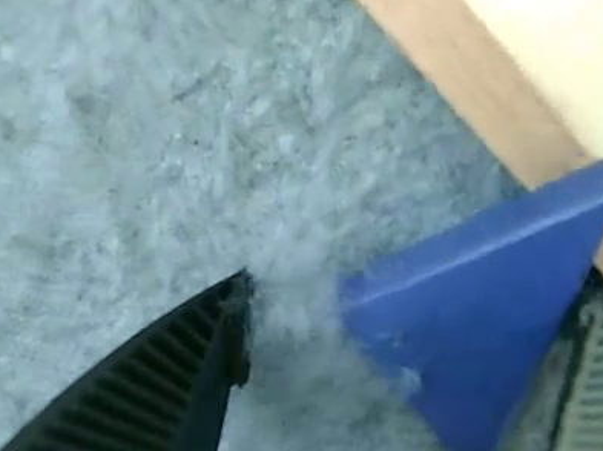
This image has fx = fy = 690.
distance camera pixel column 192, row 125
10.4cm

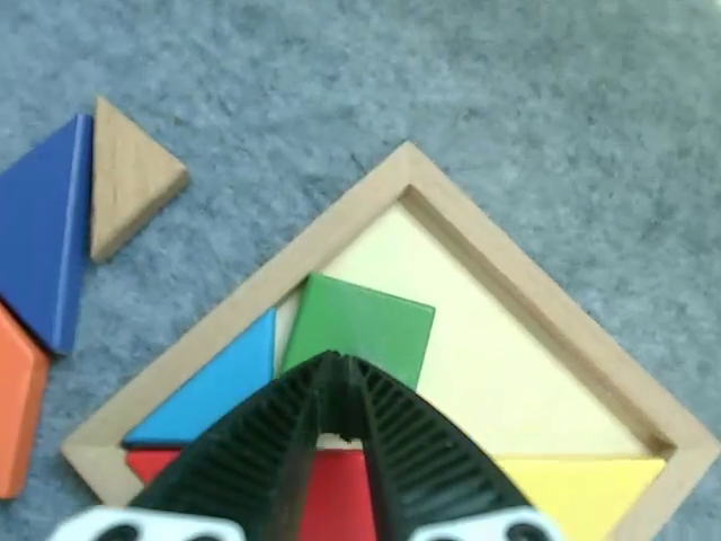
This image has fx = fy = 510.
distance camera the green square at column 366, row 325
13.1cm

